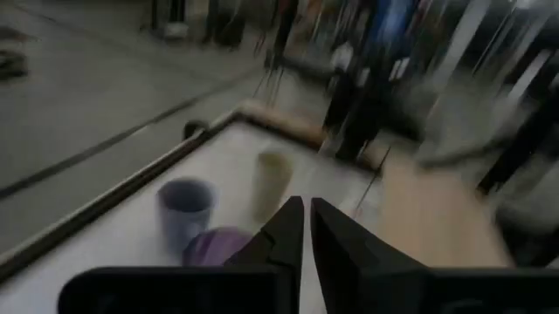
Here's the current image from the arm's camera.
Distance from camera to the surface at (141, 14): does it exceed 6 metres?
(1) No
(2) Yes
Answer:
(1)
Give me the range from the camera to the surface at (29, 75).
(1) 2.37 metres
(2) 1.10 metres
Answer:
(1)
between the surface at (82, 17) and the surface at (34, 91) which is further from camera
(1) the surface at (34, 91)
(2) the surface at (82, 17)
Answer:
(2)
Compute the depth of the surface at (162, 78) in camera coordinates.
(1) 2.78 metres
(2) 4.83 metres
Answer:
(1)
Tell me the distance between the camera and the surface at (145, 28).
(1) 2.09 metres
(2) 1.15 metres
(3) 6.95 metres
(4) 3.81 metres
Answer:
(4)
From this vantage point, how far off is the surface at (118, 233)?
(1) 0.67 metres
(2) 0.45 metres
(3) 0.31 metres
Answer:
(2)
